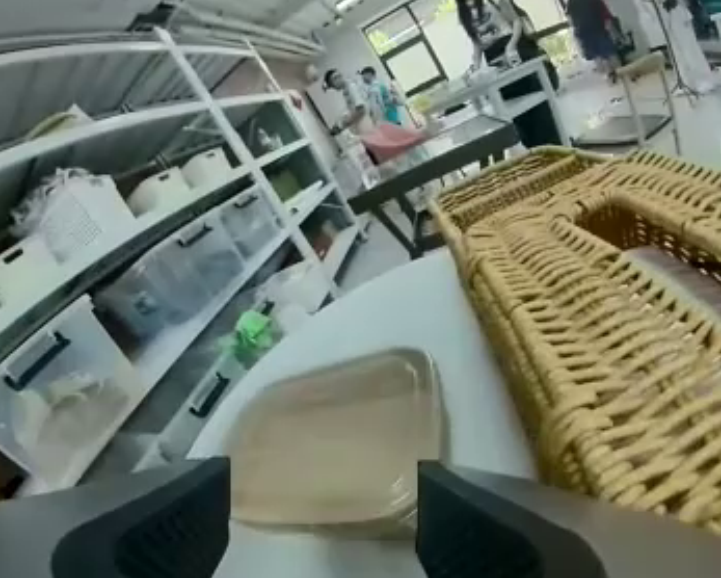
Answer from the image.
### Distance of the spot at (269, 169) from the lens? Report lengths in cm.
221 centimeters

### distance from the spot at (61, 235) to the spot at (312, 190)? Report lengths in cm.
182 centimeters

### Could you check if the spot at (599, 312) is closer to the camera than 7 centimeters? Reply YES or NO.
NO

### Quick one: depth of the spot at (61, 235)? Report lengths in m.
0.76 meters

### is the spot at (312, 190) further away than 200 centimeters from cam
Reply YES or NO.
YES

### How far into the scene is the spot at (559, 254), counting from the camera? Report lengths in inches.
5 inches

